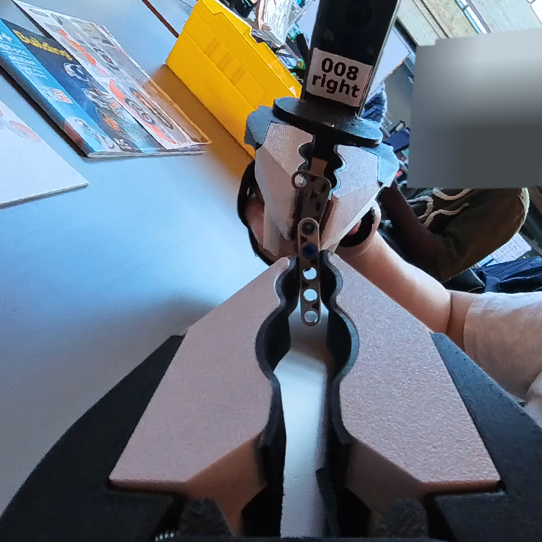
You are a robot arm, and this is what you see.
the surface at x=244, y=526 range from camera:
18 centimetres
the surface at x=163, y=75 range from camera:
54 centimetres
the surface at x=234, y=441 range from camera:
7 centimetres
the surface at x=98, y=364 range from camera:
19 centimetres
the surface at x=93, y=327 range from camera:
20 centimetres
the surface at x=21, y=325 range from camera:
18 centimetres
